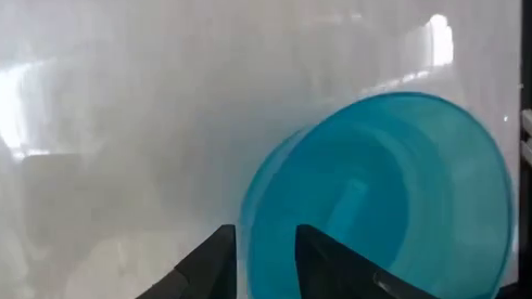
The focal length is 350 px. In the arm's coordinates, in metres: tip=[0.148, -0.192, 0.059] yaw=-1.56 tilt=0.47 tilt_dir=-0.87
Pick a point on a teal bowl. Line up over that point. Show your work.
Teal bowl: at (393, 199)
Spot straight below the gripper: (210, 215)
Gap right in the picture ≈ 0.067 m
Gap up in the picture ≈ 0.009 m
Picture right, in the arm's axes = (cos(yaw), sin(yaw)) = (cos(-1.56), sin(-1.56)) = (0.011, -1.000)
Picture up, in the arm's axes = (-sin(yaw), cos(yaw)) = (1.000, 0.011)
Move = gap right * picture right + gap up * picture up = 0.067 * (0.011, -1.000) + 0.009 * (1.000, 0.011) = (0.010, -0.067) m
Goal = tip + move = (0.148, -0.192) + (0.010, -0.067) = (0.158, -0.259) m
Distance to move = sqrt(0.010^2 + (-0.067)^2) = 0.068 m
Lined up to begin with (within 0.02 m)? 0.068 >= 0.02, so no
